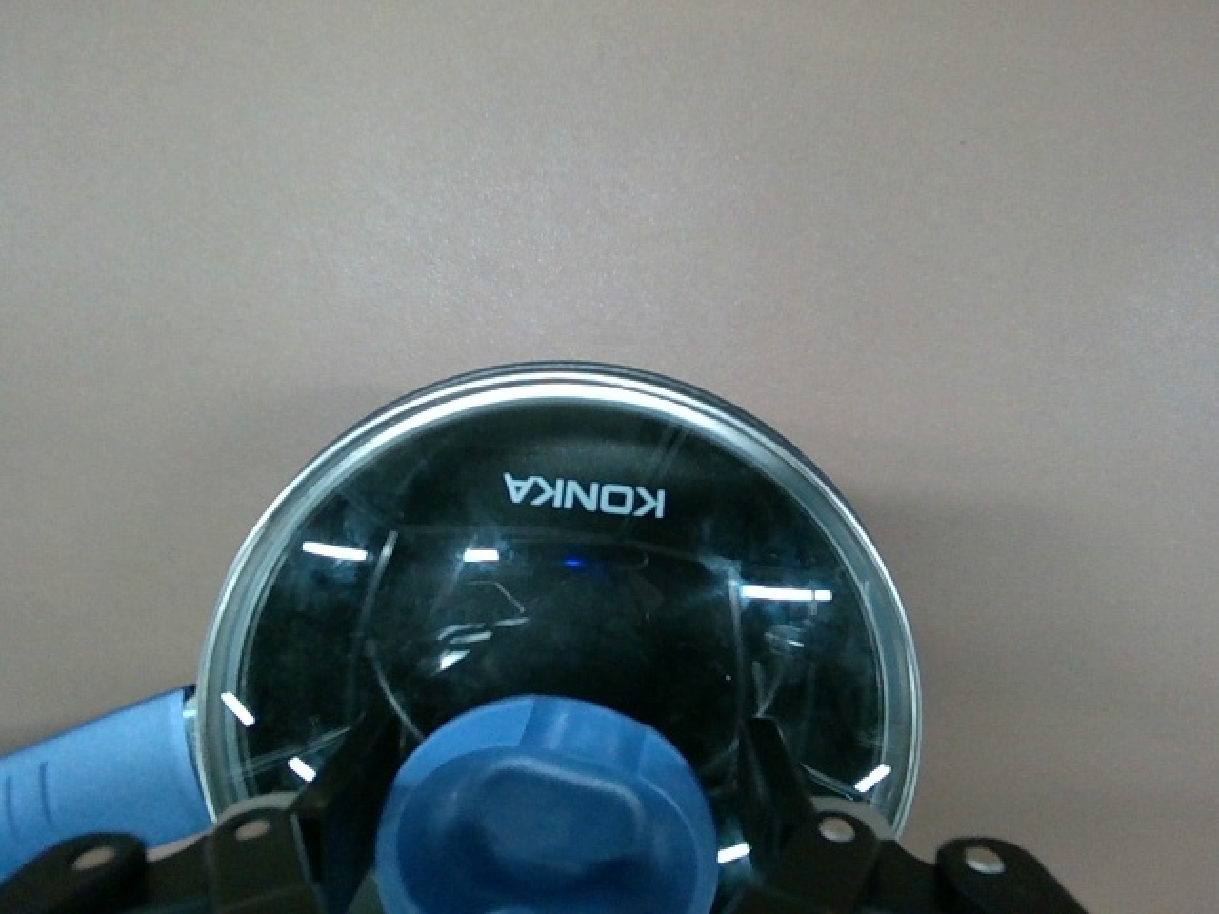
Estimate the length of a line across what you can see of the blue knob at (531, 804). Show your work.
Actual span ≈ 5.7 cm
Edges: (385, 804), (707, 804)
Apparent span = 707 - 385 = 322 px
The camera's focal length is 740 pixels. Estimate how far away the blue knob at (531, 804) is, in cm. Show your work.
Depth = focal length × actual span / apparent span = 740 × 5.7 / 322 = 13.1 cm
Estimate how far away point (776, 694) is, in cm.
17.9
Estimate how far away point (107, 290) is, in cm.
24.8
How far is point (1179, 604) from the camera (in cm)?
26.7
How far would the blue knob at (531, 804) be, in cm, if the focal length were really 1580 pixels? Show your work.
Depth = focal length × actual span / apparent span = 1580 × 5.7 / 322 = 28.0 cm
